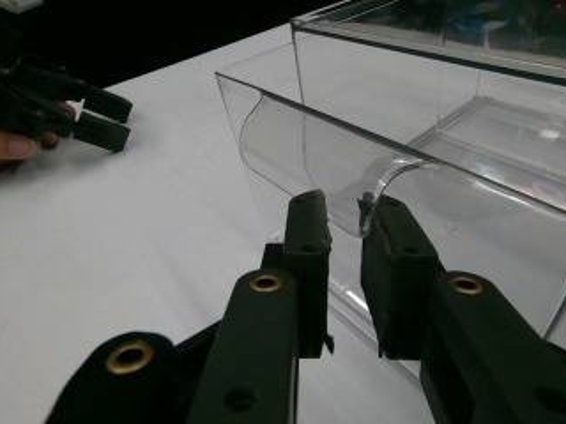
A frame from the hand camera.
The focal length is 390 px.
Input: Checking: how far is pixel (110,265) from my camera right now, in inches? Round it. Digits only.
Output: 10
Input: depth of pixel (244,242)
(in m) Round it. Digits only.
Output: 0.24
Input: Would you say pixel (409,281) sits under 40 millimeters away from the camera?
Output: nope
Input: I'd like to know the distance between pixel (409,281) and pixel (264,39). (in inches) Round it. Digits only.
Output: 22
